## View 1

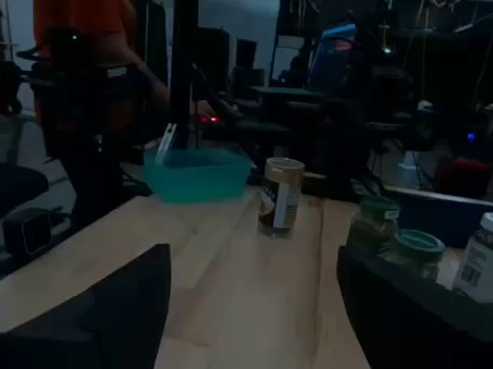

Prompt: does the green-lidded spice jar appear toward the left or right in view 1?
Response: right

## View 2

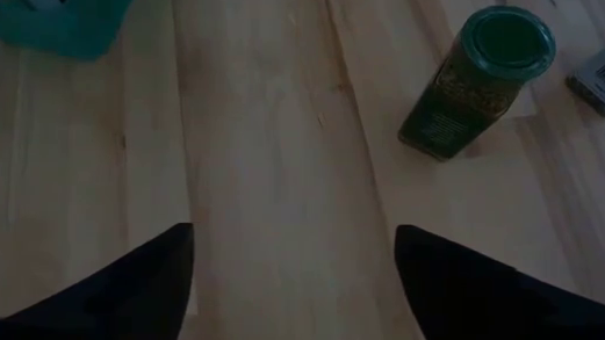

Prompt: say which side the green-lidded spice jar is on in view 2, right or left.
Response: right

